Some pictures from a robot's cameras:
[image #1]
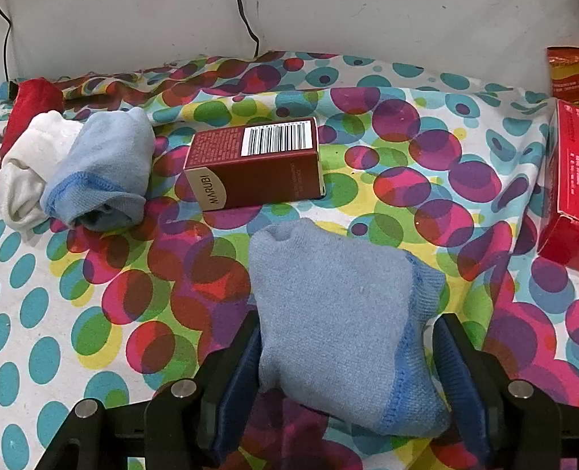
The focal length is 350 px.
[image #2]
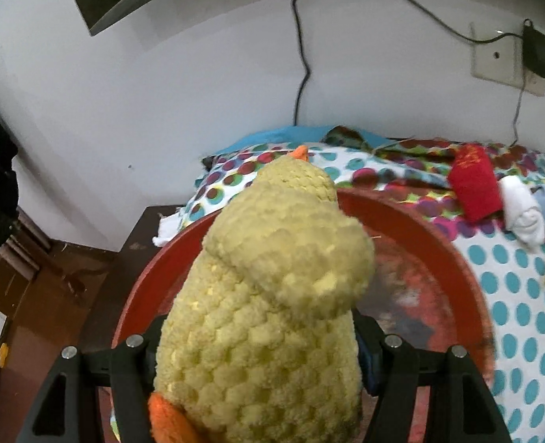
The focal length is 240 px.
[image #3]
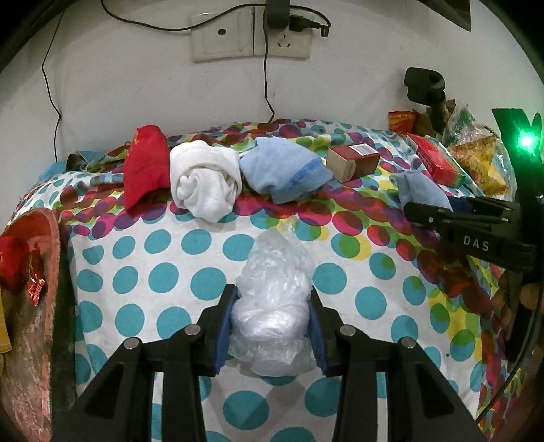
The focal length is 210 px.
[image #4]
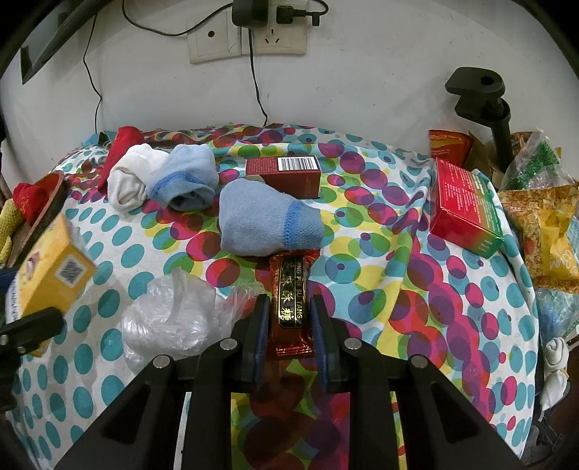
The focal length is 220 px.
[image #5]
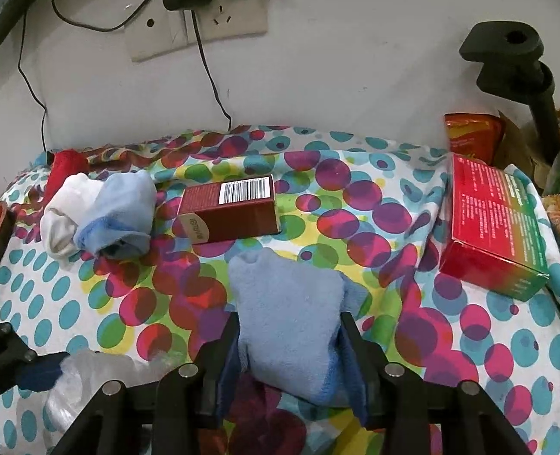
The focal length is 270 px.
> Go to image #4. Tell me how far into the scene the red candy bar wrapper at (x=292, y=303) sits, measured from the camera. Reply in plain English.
Measured from the camera, the red candy bar wrapper at (x=292, y=303) is 112 millimeters away.
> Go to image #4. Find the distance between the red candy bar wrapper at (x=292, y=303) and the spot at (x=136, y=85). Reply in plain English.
As the crow flies, the red candy bar wrapper at (x=292, y=303) to the spot at (x=136, y=85) is 439 millimeters.
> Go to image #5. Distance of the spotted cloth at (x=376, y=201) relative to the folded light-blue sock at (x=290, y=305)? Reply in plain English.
The vector from the folded light-blue sock at (x=290, y=305) to the spotted cloth at (x=376, y=201) has a length of 124 millimeters.
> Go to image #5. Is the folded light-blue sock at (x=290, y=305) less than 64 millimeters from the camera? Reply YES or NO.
NO
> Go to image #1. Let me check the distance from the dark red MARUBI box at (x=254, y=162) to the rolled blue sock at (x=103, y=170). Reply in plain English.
The Euclidean distance from the dark red MARUBI box at (x=254, y=162) to the rolled blue sock at (x=103, y=170) measures 73 millimeters.
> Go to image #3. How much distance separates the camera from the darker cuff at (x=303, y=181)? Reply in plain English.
Relative to the camera, the darker cuff at (x=303, y=181) sits at a depth of 149 millimeters.
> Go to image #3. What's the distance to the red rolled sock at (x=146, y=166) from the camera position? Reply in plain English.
The red rolled sock at (x=146, y=166) sits 160 millimeters from the camera.
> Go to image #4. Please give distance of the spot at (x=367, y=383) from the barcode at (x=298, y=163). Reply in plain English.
The Euclidean distance from the spot at (x=367, y=383) to the barcode at (x=298, y=163) measures 165 millimeters.
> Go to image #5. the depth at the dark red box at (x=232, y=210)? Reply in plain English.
The dark red box at (x=232, y=210) sits 157 millimeters from the camera.
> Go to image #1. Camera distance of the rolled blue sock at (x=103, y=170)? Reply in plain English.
The range from the camera to the rolled blue sock at (x=103, y=170) is 146 millimeters.
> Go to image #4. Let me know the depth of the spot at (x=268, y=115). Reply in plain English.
The scene depth at the spot at (x=268, y=115) is 283 millimeters.
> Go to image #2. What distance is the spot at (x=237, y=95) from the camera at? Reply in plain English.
The distance between the lens and the spot at (x=237, y=95) is 349 millimeters.
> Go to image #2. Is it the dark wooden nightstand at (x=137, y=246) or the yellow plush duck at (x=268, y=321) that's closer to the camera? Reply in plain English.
Measured from the camera, the closer of the dark wooden nightstand at (x=137, y=246) and the yellow plush duck at (x=268, y=321) is the yellow plush duck.
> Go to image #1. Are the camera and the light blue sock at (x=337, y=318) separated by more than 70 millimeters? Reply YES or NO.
YES
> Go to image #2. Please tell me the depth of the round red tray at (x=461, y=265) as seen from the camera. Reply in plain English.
The round red tray at (x=461, y=265) lies at roughly 147 millimeters from the camera.
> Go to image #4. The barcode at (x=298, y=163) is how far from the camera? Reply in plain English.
The camera sees the barcode at (x=298, y=163) at a depth of 177 millimeters.
